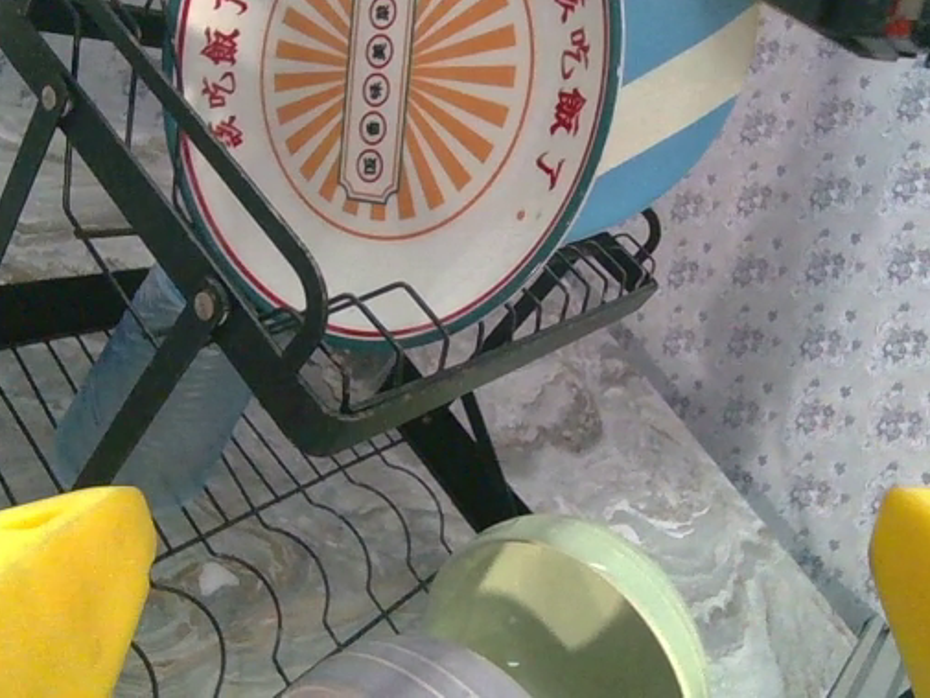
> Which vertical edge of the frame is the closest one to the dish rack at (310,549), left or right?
Left
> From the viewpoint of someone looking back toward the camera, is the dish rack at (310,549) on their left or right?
Right
